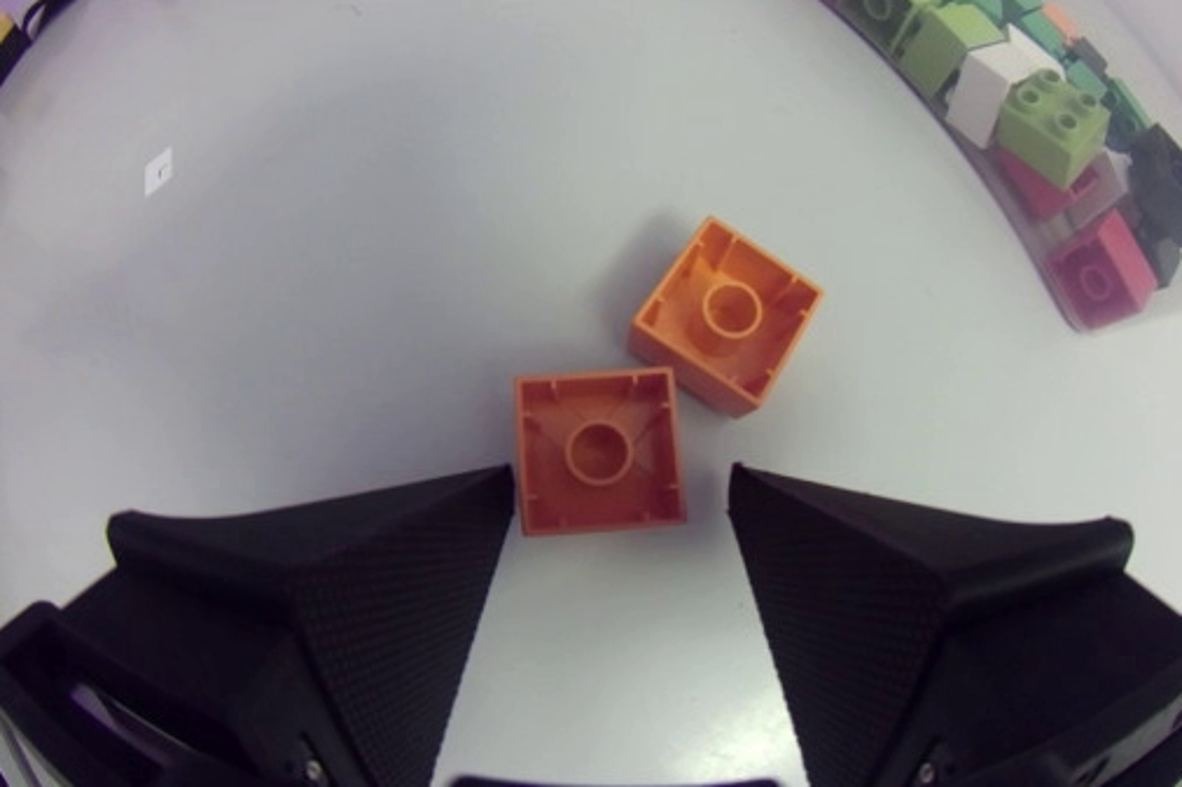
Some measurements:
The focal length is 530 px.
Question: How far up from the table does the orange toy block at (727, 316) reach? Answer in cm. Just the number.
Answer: 2.3

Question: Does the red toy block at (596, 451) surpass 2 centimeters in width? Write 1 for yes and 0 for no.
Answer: 1

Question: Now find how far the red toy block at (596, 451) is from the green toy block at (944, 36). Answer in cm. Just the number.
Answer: 16.9

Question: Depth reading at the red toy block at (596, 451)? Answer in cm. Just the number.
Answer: 10.4

